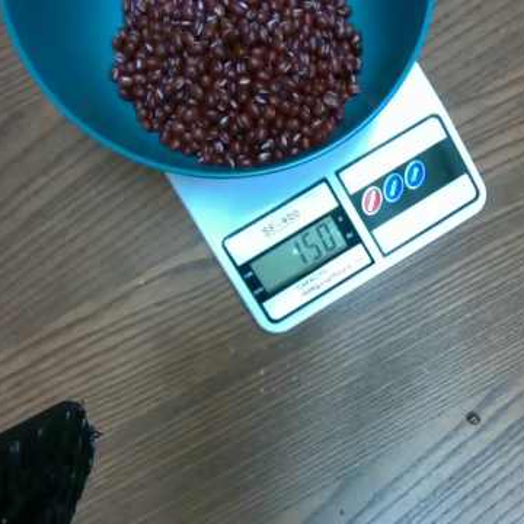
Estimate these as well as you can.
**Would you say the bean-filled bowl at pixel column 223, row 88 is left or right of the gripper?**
left

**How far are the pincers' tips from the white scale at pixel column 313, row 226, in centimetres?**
roughly 17.8 centimetres

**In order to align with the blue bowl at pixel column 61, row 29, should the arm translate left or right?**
left

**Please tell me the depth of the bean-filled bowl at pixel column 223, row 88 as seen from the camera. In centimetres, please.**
roughly 21.8 centimetres

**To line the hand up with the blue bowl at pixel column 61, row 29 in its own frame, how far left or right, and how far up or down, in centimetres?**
left 11.4 centimetres; up 7.4 centimetres

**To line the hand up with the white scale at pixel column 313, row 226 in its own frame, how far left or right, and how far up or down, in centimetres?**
left 0.5 centimetres; down 2.6 centimetres

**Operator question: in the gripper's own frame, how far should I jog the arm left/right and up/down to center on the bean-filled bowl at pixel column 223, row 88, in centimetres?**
left 4.6 centimetres; up 4.9 centimetres

